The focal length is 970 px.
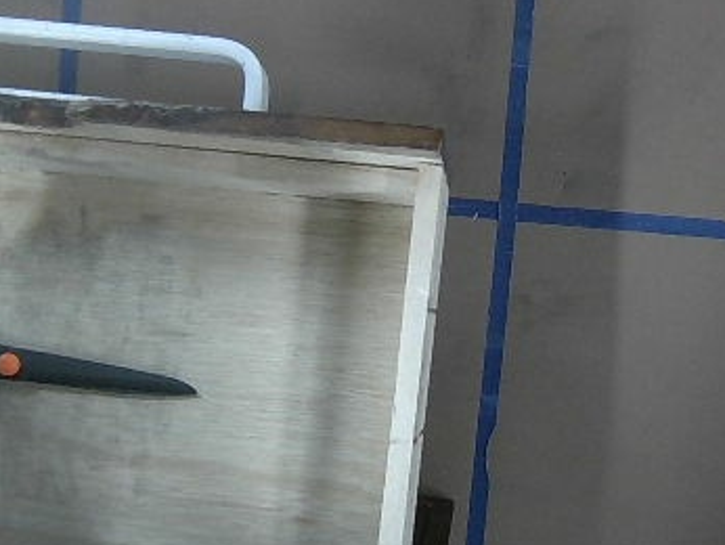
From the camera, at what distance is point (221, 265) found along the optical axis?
43.1 cm

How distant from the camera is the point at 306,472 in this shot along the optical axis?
423mm

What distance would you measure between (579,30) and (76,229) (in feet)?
0.890

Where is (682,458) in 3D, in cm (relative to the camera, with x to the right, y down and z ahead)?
(17.5, 10.2, 51.4)

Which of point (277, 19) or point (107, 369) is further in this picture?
point (277, 19)

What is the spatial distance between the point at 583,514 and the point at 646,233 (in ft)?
0.524

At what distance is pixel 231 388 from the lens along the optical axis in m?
0.430

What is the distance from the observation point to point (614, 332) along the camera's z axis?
0.516 m

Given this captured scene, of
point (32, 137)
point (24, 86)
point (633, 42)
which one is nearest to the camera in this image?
point (32, 137)

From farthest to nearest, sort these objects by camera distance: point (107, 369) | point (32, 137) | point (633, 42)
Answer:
point (633, 42) → point (107, 369) → point (32, 137)

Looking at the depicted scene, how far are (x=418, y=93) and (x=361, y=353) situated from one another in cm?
17.2

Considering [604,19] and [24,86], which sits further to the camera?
[24,86]

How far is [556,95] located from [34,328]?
282 mm

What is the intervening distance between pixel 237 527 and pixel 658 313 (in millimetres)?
247

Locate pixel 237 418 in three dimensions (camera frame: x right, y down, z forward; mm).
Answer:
(-54, 64, 429)

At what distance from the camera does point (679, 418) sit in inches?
20.19

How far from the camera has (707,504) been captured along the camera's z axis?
513mm

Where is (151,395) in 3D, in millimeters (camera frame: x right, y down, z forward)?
(-91, 54, 436)

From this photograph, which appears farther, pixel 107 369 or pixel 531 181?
pixel 531 181

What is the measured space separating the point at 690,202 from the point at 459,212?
0.124 metres

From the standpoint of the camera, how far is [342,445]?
0.420 metres

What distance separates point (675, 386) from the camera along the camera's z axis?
20.17 inches

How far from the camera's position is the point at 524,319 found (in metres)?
0.524
